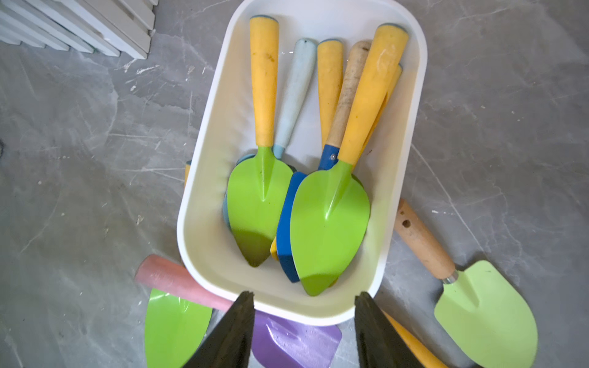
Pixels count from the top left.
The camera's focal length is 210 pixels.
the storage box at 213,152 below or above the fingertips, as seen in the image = above
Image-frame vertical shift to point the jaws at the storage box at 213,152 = up
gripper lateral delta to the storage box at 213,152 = 78 mm left
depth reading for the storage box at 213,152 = 188 mm
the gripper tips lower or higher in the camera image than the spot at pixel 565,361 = higher
